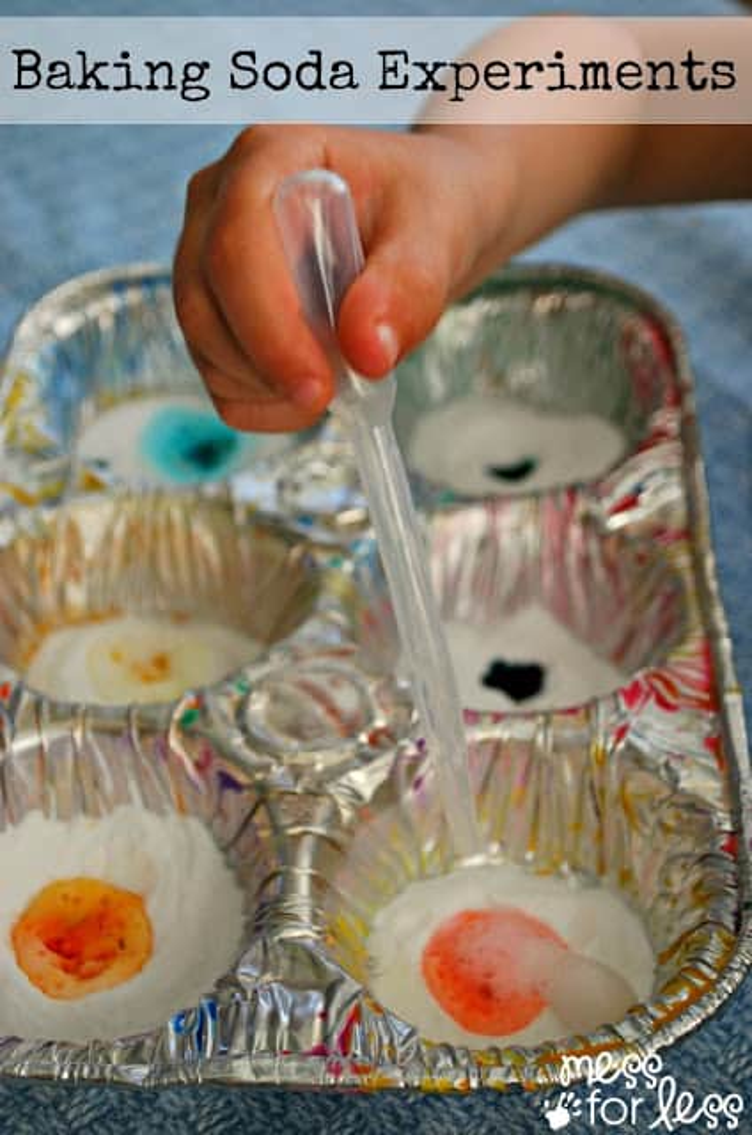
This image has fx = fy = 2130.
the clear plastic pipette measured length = 0.138 m
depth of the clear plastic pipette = 0.423 m
